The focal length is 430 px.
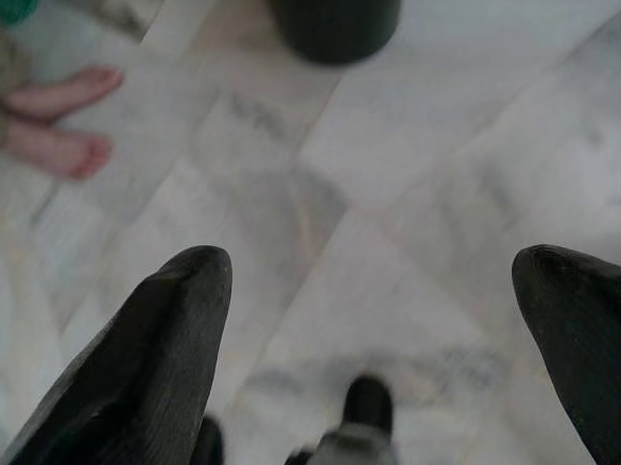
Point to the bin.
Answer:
[332, 14]

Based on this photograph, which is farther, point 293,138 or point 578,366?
point 293,138

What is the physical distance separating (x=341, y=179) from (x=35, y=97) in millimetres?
609

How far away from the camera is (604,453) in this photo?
2.81 inches

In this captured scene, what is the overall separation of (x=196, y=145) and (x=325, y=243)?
31.0 cm

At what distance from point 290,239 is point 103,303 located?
0.349 metres

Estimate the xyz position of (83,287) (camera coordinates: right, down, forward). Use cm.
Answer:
(-40.8, 9.7, 76.9)

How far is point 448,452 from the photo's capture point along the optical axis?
0.619 metres

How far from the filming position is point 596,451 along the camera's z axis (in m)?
0.075

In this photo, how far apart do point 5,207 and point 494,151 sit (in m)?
0.923

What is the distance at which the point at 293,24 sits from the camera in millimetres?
707

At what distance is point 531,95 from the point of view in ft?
2.393

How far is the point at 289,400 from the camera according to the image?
26.15 inches

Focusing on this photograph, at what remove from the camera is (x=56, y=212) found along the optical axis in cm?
82.6

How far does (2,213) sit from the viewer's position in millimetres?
851

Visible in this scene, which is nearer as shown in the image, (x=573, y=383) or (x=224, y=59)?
(x=573, y=383)

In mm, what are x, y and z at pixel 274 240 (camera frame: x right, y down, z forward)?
(-61, 12, 719)

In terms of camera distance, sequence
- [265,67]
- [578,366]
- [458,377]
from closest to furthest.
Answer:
1. [578,366]
2. [458,377]
3. [265,67]
